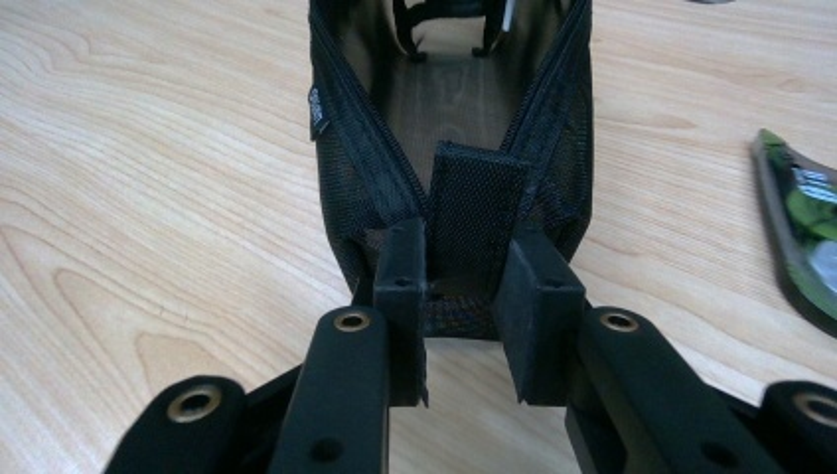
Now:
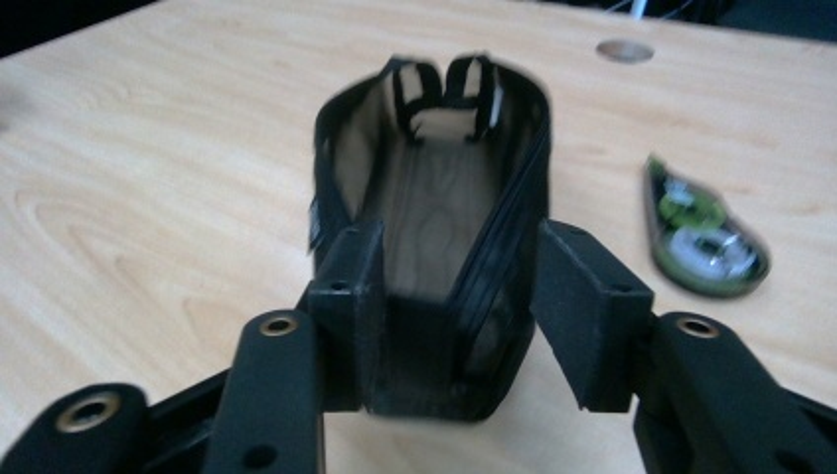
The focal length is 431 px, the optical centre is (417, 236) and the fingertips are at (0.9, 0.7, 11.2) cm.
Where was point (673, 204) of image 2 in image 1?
[811, 205]
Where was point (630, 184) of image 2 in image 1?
[734, 169]
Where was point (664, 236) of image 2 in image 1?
[800, 247]
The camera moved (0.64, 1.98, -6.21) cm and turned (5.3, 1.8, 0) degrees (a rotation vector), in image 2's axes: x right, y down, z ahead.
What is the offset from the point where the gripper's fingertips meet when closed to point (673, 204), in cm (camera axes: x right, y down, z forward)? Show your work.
Match in image 1: (811, 205)
Lens distortion: small
With the camera's turn undone = (811, 205) rotated by (-5.3, -1.8, 0) degrees = (786, 245)
Shift in x = 786 - 673 = 113 px
Pixels from centre = 786 - 417 = 369 px
Depth = (focal length * move right - pixels from centre * move ahead) / shift = (431 * 0.64 - 369 * (-6.21)) / 113 = (275.84 - (-2291.49)) / 113 = 2567.33 / 113 = 22.7 cm
Right of the camera = (x - centre x) * depth / focal length = (673 - 417) * 22.7 / 431 = 13.5 cm
Down from the camera = (y - centre y) * depth / focal length = (204 - 236) * 22.7 / 431 = -1.7 cm
From the fingertips = (right, down, depth) - fingertips = (13.5, -1.7, 22.7) - (0.9, 0.7, 11.2) = (12.6, -2.4, 11.5) cm
If I closed now, would that point be between the fingertips? no
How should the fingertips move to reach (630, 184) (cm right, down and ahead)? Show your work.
Match in image 1: (734, 169)
Lens distortion: small
With the camera's turn undone = (734, 169) rotated by (-5.3, -1.8, 0) degrees = (711, 210)
Shift in x = 711 - 630 = 81 px
Pixels from centre = 711 - 417 = 294 px
Depth = (focal length * move right - pixels from centre * move ahead) / shift = (431 * 0.64 - 294 * (-6.21)) / 81 = (275.84 - (-1825.74)) / 81 = 2101.58 / 81 = 25.9 cm
Right of the camera = (x - centre x) * depth / focal length = (630 - 417) * 25.9 / 431 = 12.8 cm
Down from the camera = (y - centre y) * depth / focal length = (184 - 236) * 25.9 / 431 = -3.1 cm
From the fingertips = (right, down, depth) - fingertips = (12.8, -3.1, 25.9) - (0.9, 0.7, 11.2) = (11.9, -3.8, 14.7) cm
If I closed now, would that point be between the fingertips? no
